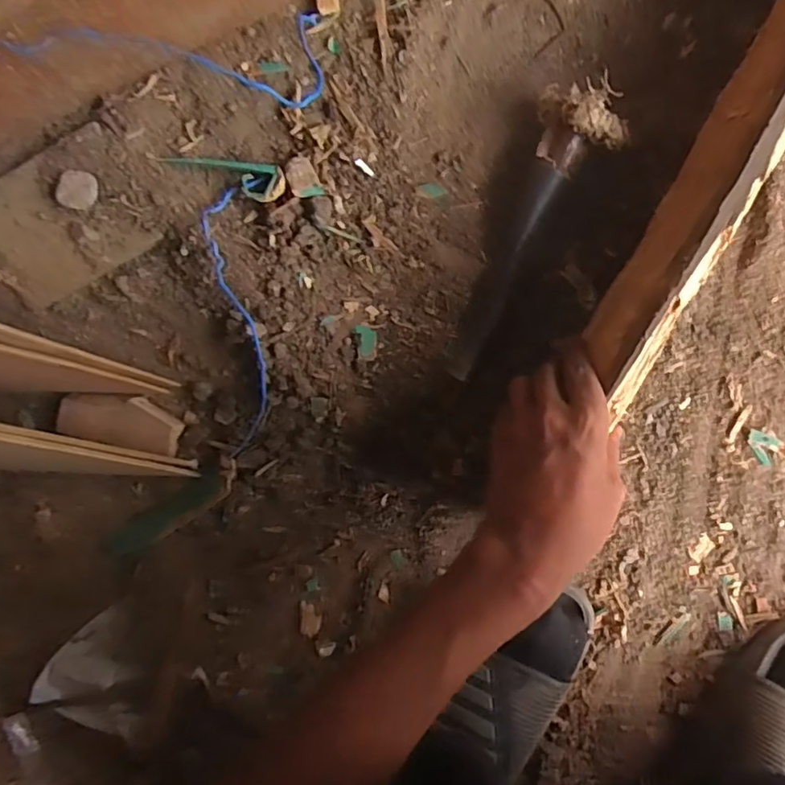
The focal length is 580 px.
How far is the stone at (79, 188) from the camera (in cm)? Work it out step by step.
Edges: (53, 191), (99, 191)
Physical size: about 3.1 cm
Apparent size = 99 - 53 = 46 px
Distance from the camera = focal length * physical size / apparent size = 580 * 3.1 / 46 = 39.1 cm
